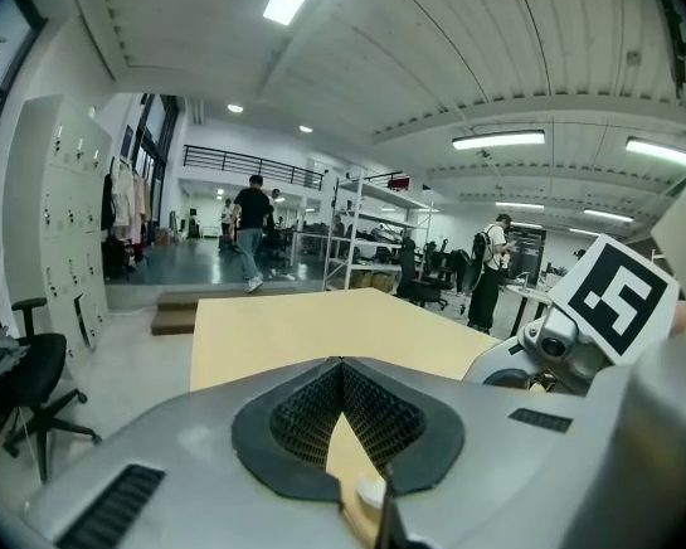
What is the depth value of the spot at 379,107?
1.961 m
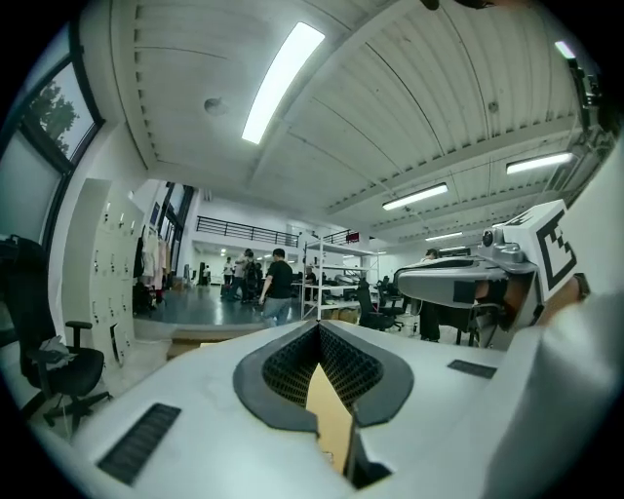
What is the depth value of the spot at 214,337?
1.693 m
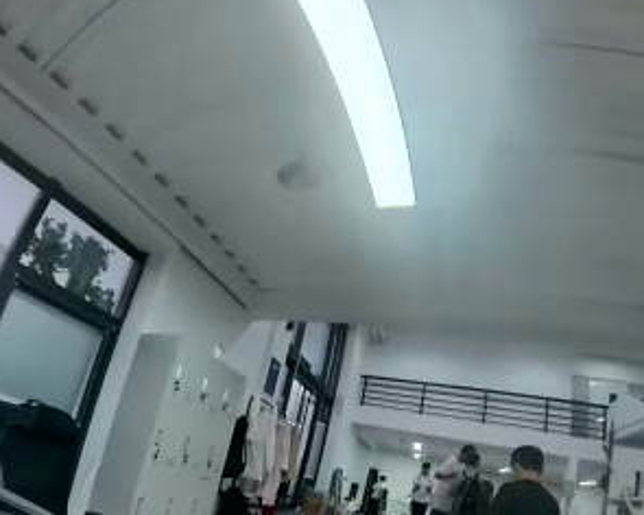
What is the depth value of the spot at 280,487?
3.097 m
